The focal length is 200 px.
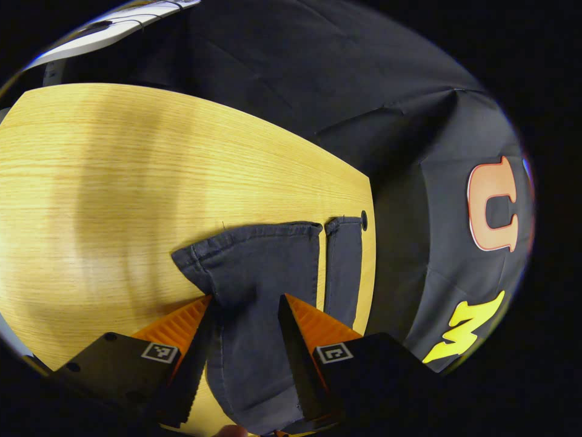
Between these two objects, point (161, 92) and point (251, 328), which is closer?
point (161, 92)

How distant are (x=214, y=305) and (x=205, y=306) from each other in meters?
0.014

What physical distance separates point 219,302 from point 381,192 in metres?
0.590

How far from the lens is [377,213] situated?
1.922 ft

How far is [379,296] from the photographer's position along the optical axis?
55.8 centimetres

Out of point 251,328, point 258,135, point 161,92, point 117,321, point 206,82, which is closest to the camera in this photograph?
point 117,321

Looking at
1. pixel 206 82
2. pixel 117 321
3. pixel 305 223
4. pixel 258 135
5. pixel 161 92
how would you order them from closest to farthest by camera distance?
pixel 117 321, pixel 161 92, pixel 258 135, pixel 305 223, pixel 206 82

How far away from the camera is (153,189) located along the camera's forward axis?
4.04 inches

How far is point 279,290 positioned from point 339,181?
25.1 cm

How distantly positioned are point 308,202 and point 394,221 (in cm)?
43.1

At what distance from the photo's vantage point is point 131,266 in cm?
8.6

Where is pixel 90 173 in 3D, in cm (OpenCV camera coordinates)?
(-11.8, -3.4, 6.6)

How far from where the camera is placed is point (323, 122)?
600 mm

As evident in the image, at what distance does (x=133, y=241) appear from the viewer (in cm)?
9.0

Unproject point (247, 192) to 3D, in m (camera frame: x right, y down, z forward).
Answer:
(-0.039, -0.027, 0.169)

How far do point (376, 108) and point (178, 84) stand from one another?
2.561 ft

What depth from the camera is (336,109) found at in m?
0.542

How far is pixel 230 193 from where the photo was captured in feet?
0.507

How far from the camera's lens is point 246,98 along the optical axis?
55.7 centimetres

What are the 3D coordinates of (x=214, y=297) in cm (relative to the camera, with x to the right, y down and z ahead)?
(-5.6, 6.9, 12.9)

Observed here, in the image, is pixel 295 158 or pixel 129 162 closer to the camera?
pixel 129 162

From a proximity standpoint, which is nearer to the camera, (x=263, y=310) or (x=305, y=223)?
(x=263, y=310)

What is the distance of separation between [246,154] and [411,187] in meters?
0.542
